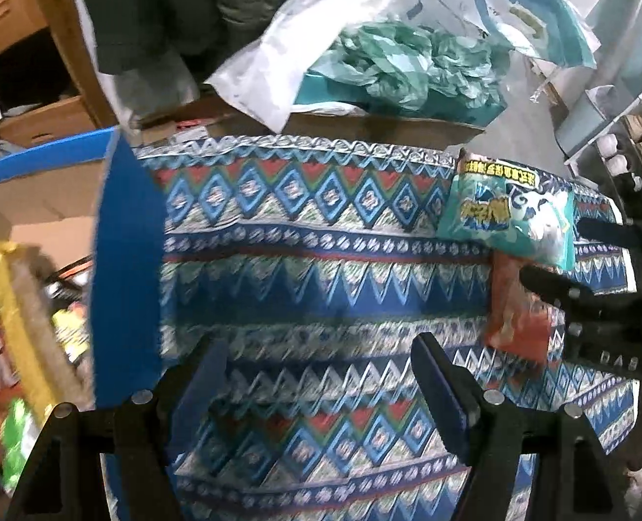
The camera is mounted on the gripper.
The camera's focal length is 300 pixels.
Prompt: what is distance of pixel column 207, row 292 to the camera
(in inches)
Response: Close to 8.6 inches.

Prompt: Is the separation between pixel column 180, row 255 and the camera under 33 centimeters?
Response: yes

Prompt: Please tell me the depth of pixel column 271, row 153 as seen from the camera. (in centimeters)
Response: Roughly 24.8 centimeters from the viewpoint.

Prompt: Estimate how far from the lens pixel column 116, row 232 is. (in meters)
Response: Roughly 0.140 meters.

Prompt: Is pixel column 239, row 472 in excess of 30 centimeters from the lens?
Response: no

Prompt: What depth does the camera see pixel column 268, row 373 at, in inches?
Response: Roughly 7.8 inches.

